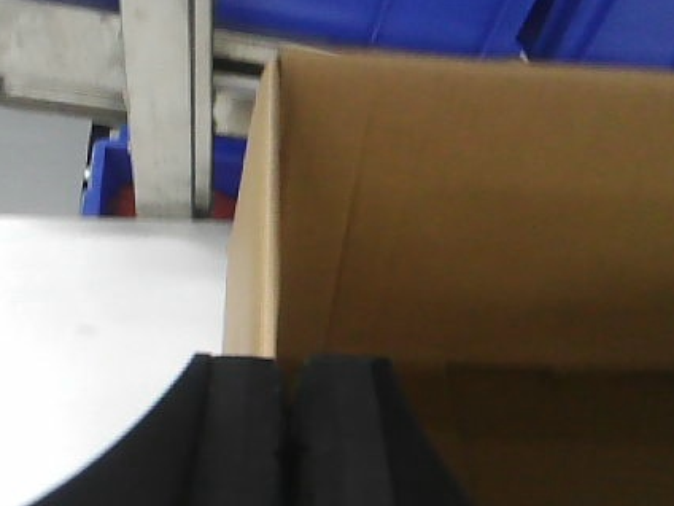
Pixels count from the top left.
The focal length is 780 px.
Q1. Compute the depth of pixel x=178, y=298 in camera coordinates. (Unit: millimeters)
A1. roughly 614 mm

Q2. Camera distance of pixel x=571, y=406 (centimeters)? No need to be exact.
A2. roughly 57 cm

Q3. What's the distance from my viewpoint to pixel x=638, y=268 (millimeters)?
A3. roughly 512 mm

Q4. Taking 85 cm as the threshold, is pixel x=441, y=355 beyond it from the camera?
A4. nope

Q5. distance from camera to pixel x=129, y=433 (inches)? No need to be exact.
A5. roughly 4 in

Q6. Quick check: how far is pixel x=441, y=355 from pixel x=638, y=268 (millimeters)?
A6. roughly 142 mm

